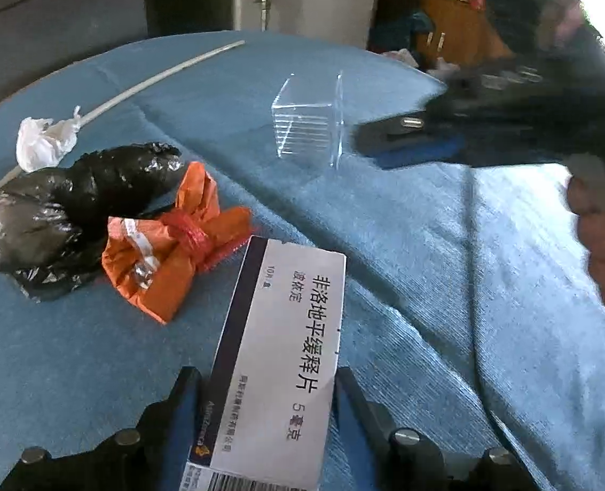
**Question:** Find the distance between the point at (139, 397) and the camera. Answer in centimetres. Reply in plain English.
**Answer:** The point at (139, 397) has a depth from the camera of 11.0 centimetres.

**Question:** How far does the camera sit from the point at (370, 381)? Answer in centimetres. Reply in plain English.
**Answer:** Measured from the camera, the point at (370, 381) is 13.0 centimetres away.

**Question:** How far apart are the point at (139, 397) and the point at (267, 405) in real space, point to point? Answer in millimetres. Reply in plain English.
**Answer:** distance from the point at (139, 397) to the point at (267, 405) is roughly 57 millimetres

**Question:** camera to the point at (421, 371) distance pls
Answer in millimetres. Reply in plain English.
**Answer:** In this image, the depth of the point at (421, 371) is roughly 137 millimetres.

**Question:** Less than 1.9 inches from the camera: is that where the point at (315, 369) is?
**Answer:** No

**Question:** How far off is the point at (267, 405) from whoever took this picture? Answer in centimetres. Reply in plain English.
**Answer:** The camera is separated from the point at (267, 405) by 9.7 centimetres.

